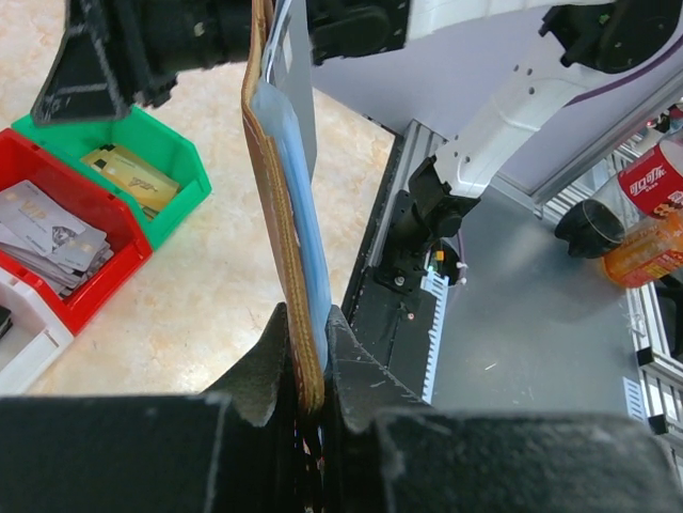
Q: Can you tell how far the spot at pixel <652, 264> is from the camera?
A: about 84.6 centimeters
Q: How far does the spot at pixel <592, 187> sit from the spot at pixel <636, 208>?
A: about 26.4 centimeters
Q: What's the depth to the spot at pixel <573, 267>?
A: about 87.9 centimeters
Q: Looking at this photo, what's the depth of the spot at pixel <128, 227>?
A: about 45.6 centimeters
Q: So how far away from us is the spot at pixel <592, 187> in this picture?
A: about 103.9 centimeters
